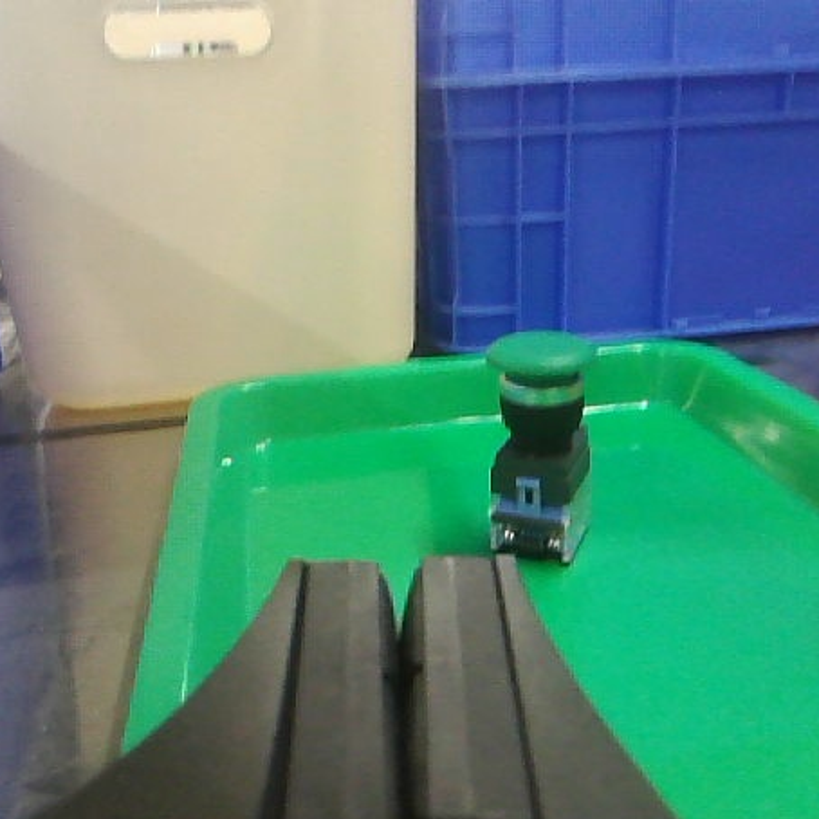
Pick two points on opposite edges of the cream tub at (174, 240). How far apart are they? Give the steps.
True size ≈ 17.4 cm
Edge pixels: (174, 60), (174, 401)
Size in pixels = 401 - 60 = 341 px
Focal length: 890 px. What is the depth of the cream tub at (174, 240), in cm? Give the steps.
Distance from the camera = focal length × true size / size in pixels = 890 × 17.4 / 341 = 45.4 cm
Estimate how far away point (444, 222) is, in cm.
52.4
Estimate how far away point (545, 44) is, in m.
0.49
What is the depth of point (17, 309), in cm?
47.4
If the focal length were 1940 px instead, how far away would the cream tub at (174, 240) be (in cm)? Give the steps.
Distance from the camera = focal length × true size / size in pixels = 1940 × 17.4 / 341 = 99.0 cm
